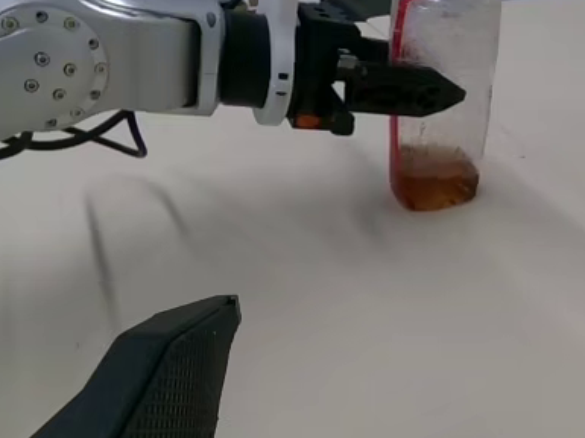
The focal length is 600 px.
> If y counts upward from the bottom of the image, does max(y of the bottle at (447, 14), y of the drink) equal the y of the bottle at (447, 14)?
yes
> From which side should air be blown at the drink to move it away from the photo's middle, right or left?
left
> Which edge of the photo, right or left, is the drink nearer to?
right
